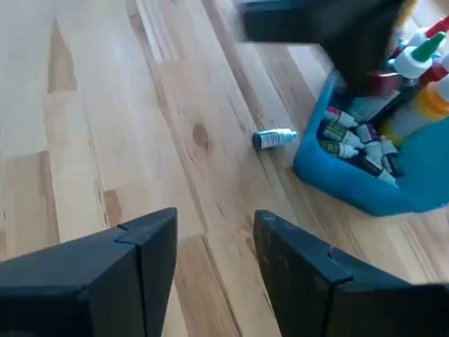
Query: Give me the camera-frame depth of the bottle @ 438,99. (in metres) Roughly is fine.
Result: Approximately 0.28 m.
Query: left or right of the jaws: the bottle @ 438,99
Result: Right.
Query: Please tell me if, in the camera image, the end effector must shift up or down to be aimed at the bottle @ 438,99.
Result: Up.
